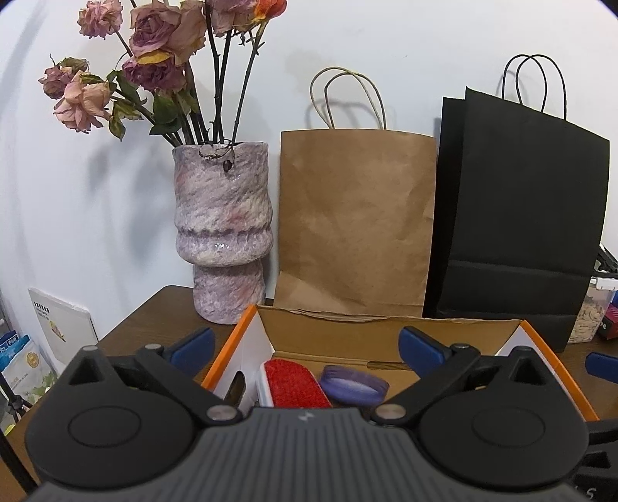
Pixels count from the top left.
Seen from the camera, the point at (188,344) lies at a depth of 111 mm.
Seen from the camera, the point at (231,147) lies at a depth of 286 mm.
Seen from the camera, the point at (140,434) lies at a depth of 45 mm.
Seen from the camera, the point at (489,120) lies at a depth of 242 mm.
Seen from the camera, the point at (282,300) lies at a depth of 396 mm.
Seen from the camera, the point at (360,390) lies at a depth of 249 mm.
